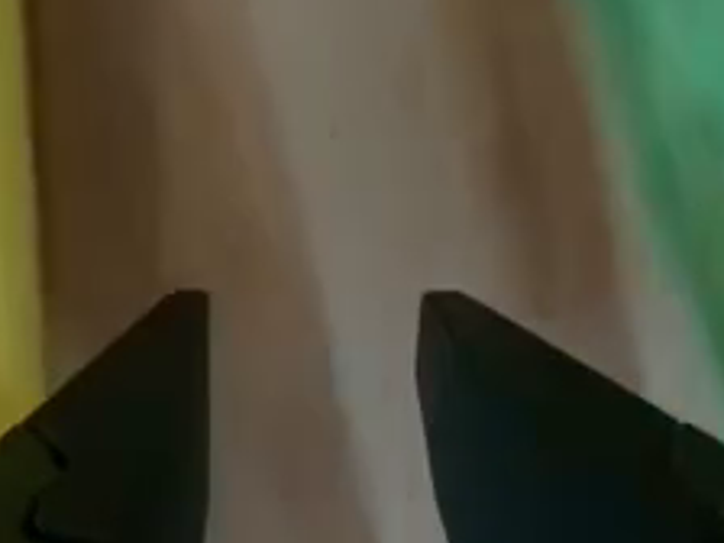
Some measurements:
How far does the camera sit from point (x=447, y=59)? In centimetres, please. roughly 15.0 centimetres
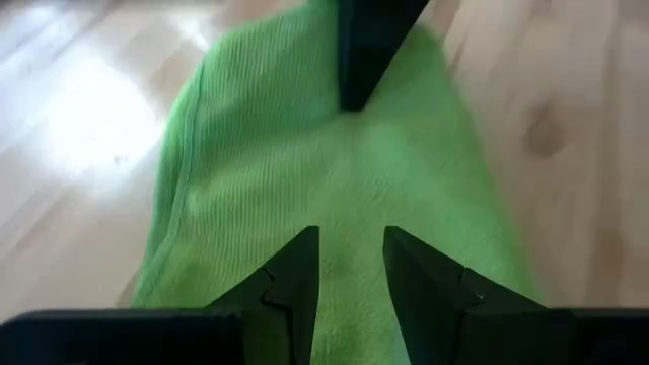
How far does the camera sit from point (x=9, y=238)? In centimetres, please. roughly 16.7 centimetres
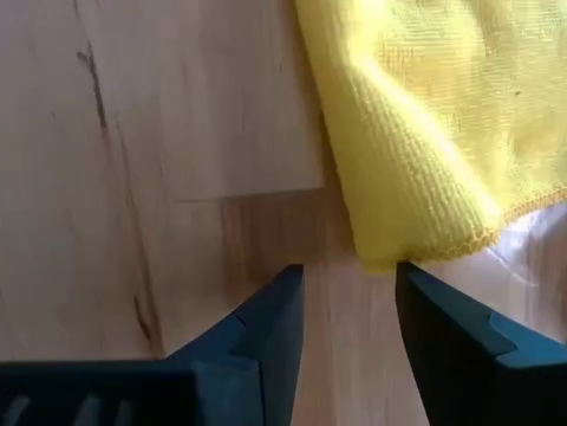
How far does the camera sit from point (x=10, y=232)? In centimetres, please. roughly 9.0 centimetres
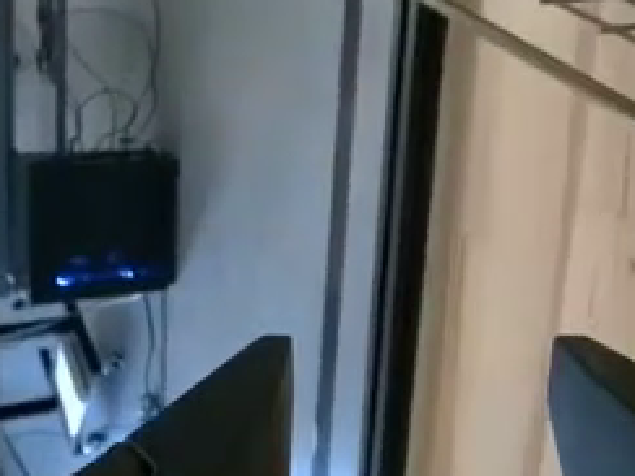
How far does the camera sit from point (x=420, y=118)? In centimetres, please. roughly 43.5 centimetres
